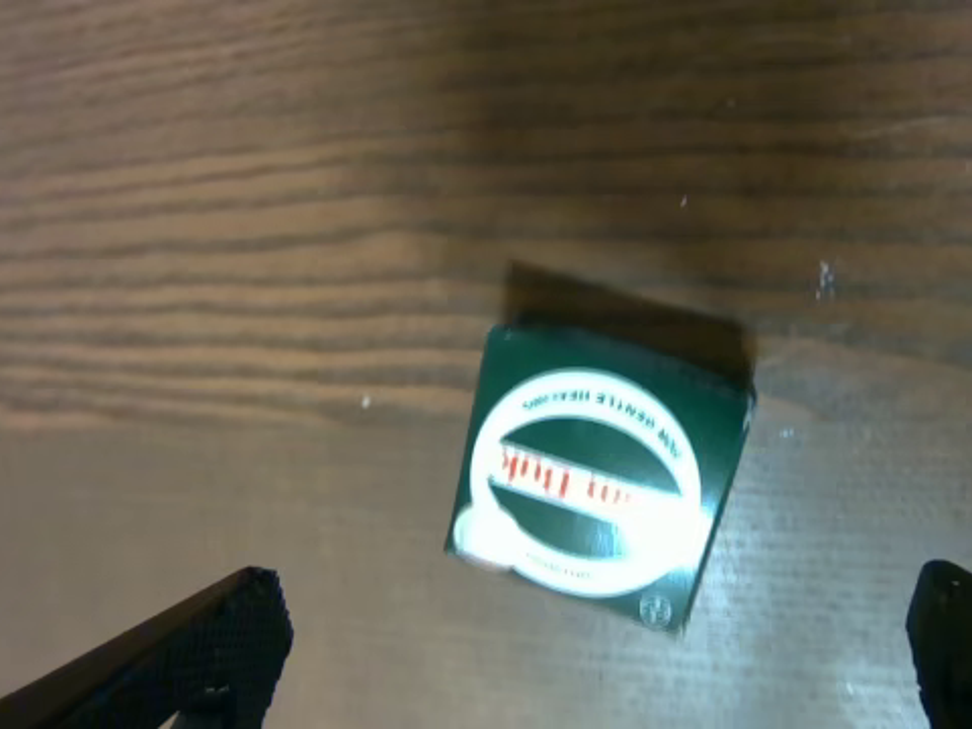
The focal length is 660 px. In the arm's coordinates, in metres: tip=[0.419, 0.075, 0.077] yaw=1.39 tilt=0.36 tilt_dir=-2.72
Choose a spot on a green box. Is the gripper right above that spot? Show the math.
Green box: pixel (602, 470)
Where the gripper would land: (632, 471)
Error right in the picture ≈ -0.007 m
Error up in the picture ≈ 0.000 m
Picture right, in the arm's axes = (cos(yaw), sin(yaw)) = (cos(1.39), sin(1.39)) = (0.180, 0.984)
Picture up, in the arm's axes = (-sin(yaw), cos(yaw)) = (-0.984, 0.180)
Move = error right × picture right + error up × picture up = -0.007 × (0.180, 0.984) + 0.000 × (-0.984, 0.180) = (-0.001, -0.007) m
Target = tip + move = (0.419, 0.075) + (-0.001, -0.007) = (0.418, 0.068) m
Length of the move = √((-0.001)² + (-0.007)²) = 0.007 m
Lined up (within 0.02 m)? 0.007 < 0.02, so yes
